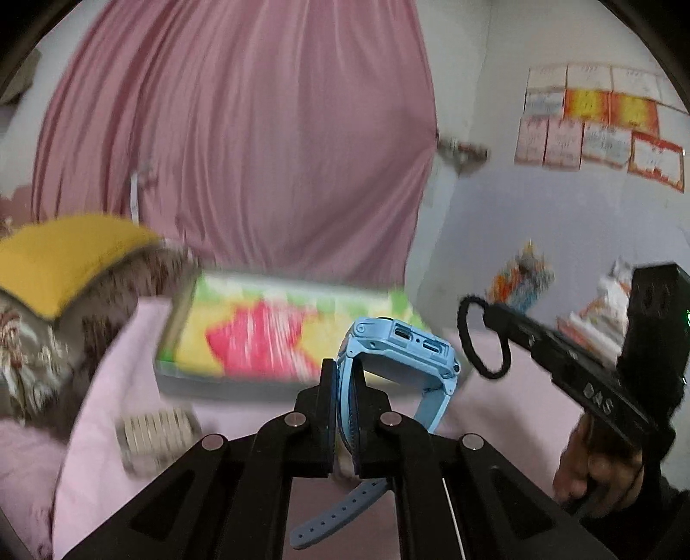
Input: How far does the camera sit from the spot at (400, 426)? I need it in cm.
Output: 7 cm
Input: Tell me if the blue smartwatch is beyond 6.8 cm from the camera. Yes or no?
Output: yes
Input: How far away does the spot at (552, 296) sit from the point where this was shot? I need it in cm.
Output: 84 cm
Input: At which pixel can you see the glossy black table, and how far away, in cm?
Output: not in view
